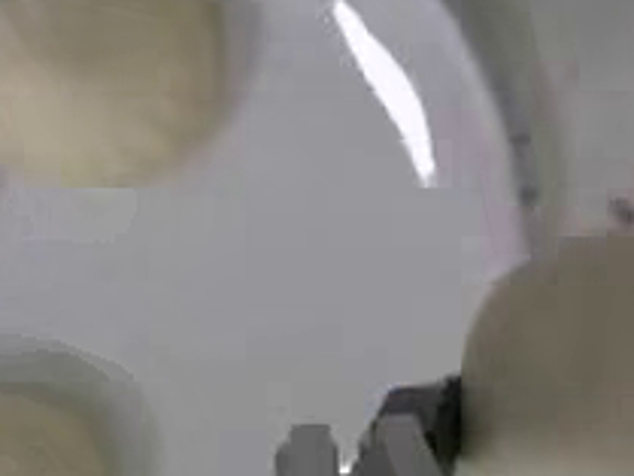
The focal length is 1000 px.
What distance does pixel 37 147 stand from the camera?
341 millimetres

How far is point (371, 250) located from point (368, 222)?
0.034 ft

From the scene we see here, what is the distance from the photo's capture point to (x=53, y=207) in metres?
0.379

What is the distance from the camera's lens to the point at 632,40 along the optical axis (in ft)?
1.205

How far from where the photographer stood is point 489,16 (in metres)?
0.367

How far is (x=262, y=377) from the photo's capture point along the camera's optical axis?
0.391 meters

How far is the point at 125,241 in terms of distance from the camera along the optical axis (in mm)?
381

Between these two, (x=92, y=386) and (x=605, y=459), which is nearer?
(x=605, y=459)

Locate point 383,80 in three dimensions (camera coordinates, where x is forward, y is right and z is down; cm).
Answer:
(35.9, 2.4, -5.7)

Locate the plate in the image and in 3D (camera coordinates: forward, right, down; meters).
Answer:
(411,95), at (0.358, 0.034, -0.051)

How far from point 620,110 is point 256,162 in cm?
13.9

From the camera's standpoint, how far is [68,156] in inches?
13.51

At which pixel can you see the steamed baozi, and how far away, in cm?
[89, 46], 33.2 cm

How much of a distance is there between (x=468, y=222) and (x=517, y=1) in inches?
3.38

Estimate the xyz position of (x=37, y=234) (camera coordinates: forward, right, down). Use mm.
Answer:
(381, -93, -2)

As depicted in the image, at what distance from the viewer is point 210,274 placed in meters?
0.383

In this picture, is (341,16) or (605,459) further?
(341,16)

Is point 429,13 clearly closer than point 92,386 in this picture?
Yes

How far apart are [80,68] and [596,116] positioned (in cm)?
18.3
